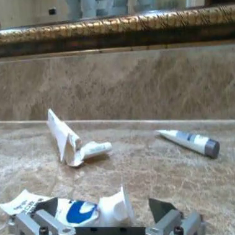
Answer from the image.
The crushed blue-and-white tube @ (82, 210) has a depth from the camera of 8.9 in.
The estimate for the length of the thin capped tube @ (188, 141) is 3.6 in.
